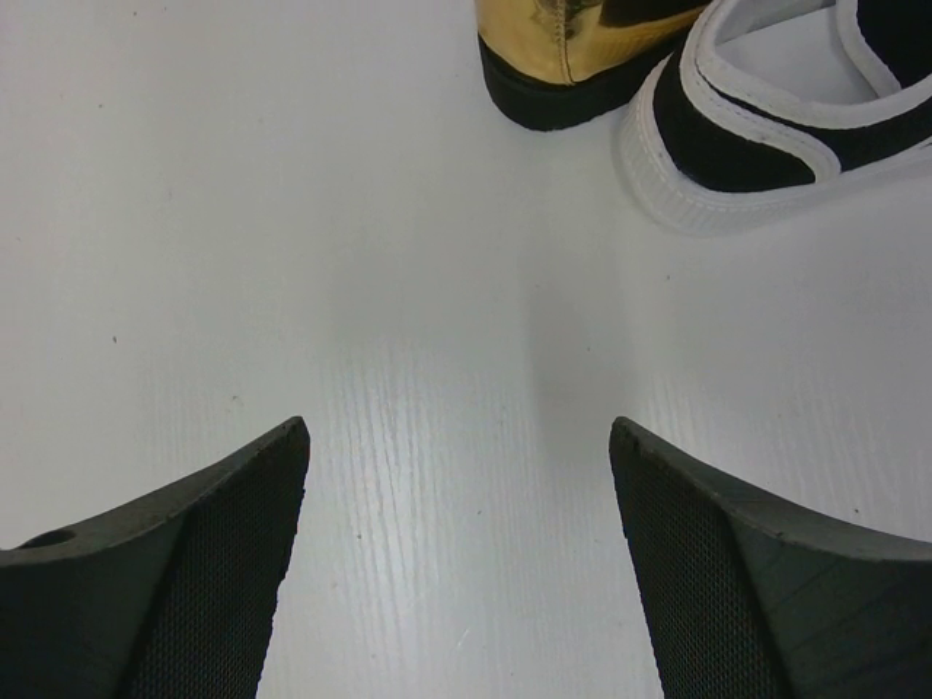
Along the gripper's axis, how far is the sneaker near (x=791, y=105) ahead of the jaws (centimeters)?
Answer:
9.3
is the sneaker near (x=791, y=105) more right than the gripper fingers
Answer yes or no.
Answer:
yes
